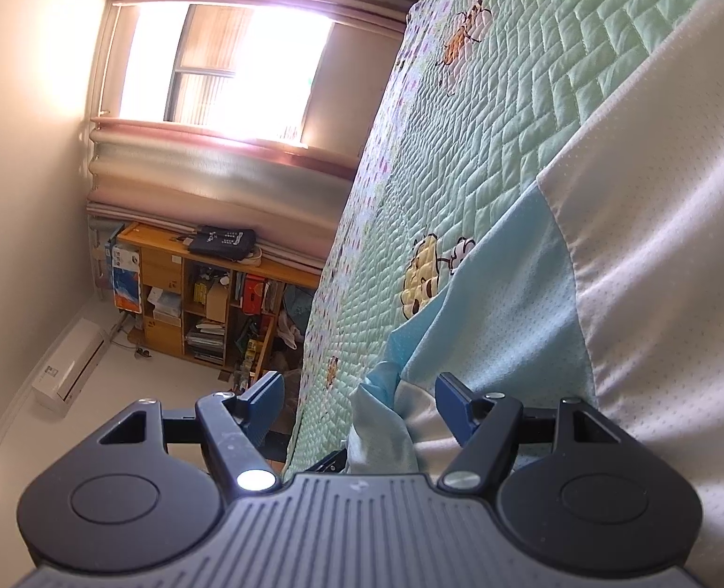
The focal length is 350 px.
The white panel seen at column 642, row 223 is how far from the camera? Answer in a sentence.
I'd say 0.08 m.
nearer the camera? the spot at column 157, row 137 or the cluttered wooden bookshelf seen at column 196, row 295
Tell me briefly.
the spot at column 157, row 137
Which is farther away in this picture, the air conditioner seen at column 69, row 365 or the spot at column 395, row 132? Answer in a sentence.
The air conditioner seen at column 69, row 365, it's more distant.
Depth-wise, which is further back, the spot at column 584, row 510 or the spot at column 279, row 98? Answer in a sentence.
My answer is the spot at column 279, row 98.
Camera distance of the spot at column 136, row 277? Tell me briefly.
Close to 2.11 m.
Looking at this photo, what's the depth of the spot at column 330, row 223? Tell me briefly.
Estimated at 2.16 m.
Say how far the air conditioner seen at column 69, row 365 is from the white panel seen at column 642, row 223. Tell me briefly.
Roughly 2.85 m in a straight line.
